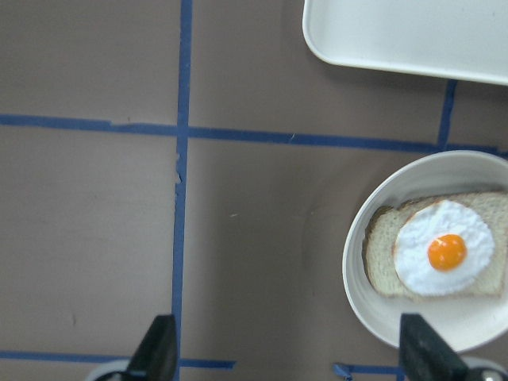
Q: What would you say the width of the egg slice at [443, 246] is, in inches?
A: around 3.6 in
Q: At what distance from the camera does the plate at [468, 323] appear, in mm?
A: around 368 mm
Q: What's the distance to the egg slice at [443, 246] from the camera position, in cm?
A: around 33.0 cm
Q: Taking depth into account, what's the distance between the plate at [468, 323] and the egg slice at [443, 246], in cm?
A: around 10.2 cm
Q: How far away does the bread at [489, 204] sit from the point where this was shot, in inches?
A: around 13.2 in
